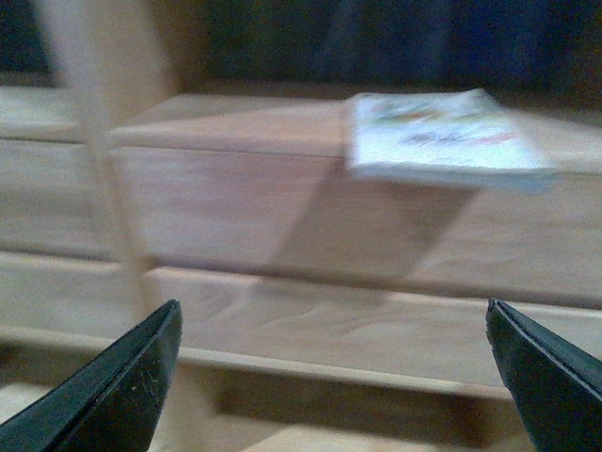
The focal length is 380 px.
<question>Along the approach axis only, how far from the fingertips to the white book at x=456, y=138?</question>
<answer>Roughly 9.2 in.</answer>
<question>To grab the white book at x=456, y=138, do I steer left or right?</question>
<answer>Right.</answer>
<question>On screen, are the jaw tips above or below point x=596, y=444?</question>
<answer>Above.</answer>
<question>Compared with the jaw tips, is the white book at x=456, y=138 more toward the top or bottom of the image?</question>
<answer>Top.</answer>
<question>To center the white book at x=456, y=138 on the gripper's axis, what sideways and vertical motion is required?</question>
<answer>4.8 in to the right; 0.8 in down.</answer>
